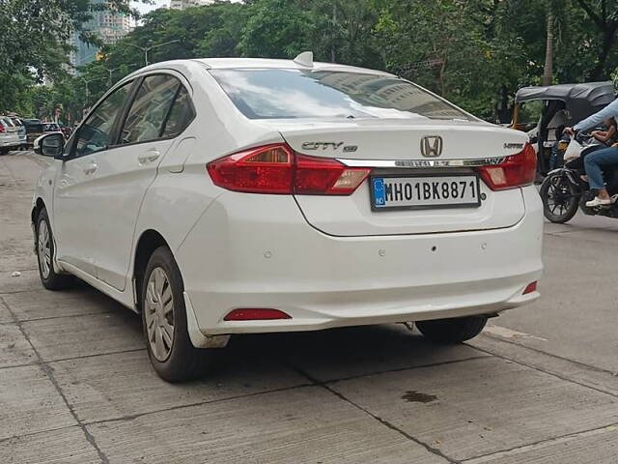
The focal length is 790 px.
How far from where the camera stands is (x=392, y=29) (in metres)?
30.5

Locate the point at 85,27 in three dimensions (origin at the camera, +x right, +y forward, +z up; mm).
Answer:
(-13893, 49094, 12693)

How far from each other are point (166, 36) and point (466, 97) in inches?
2091

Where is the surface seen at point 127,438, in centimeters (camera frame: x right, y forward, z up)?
(-75, 326, -85)

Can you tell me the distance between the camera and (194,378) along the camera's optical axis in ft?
12.8

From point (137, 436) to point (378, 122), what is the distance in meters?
1.73

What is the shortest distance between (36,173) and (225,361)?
20.0 m

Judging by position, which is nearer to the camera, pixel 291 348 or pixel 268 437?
pixel 268 437

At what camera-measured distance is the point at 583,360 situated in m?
4.41

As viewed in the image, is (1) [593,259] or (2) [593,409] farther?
(1) [593,259]

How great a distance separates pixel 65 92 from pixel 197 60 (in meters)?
62.5

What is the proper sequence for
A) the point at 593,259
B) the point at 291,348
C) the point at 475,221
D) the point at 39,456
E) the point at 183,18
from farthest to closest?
1. the point at 183,18
2. the point at 593,259
3. the point at 291,348
4. the point at 475,221
5. the point at 39,456

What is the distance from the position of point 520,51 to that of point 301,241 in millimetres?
25777

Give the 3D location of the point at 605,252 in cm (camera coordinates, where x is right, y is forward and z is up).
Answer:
(307, 816, -21)

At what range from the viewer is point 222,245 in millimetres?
3402

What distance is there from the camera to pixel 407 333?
496 cm

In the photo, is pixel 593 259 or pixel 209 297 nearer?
pixel 209 297

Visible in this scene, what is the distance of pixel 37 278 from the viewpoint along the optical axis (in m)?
6.88

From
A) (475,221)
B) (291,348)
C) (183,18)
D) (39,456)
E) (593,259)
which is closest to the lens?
(39,456)

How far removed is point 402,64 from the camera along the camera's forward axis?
28859 mm

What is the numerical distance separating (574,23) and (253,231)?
948 inches

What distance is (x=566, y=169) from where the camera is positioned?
10.1 m

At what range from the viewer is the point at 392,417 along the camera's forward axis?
11.4 feet
